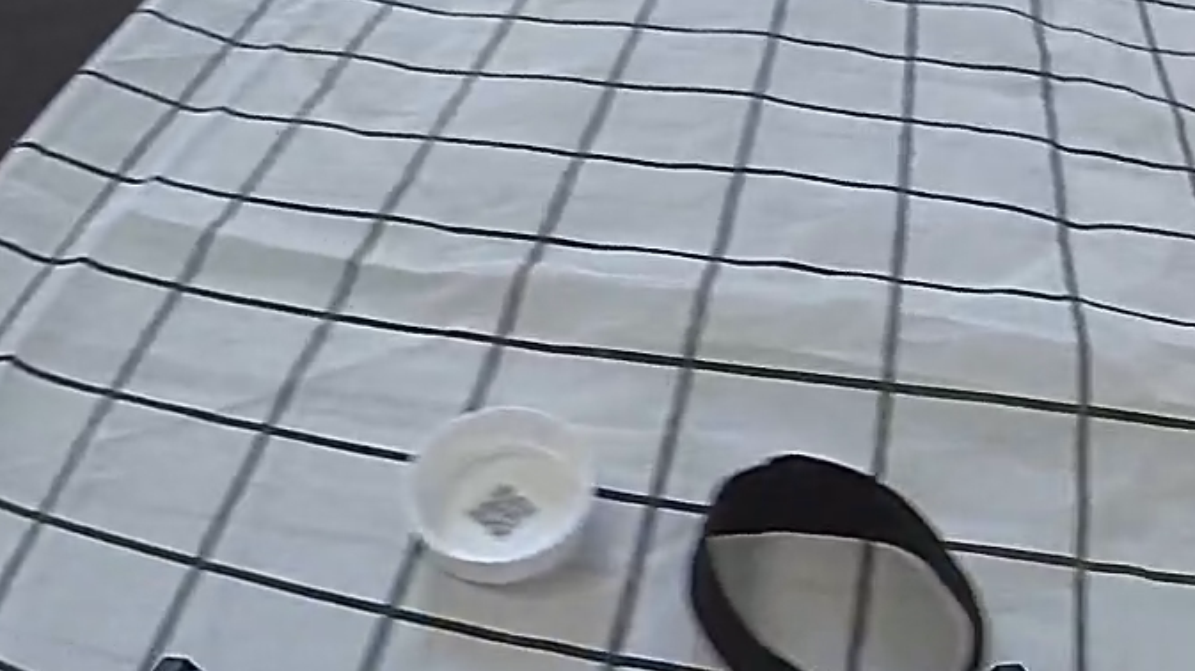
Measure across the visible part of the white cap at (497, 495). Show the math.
True size ≈ 4.0 cm
Opposite edges: (409, 495), (595, 495)
Apparent size = 595 - 409 = 186 px
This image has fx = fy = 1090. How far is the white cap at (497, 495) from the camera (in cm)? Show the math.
Depth = focal length · true size / apparent size = 1090 · 4.0 / 186 = 23.4 cm
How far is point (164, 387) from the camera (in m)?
0.260
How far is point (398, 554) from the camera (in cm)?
22.7
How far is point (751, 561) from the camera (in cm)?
22.0
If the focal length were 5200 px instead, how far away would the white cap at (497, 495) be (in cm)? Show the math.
Depth = focal length · true size / apparent size = 5200 · 4.0 / 186 = 111.8 cm
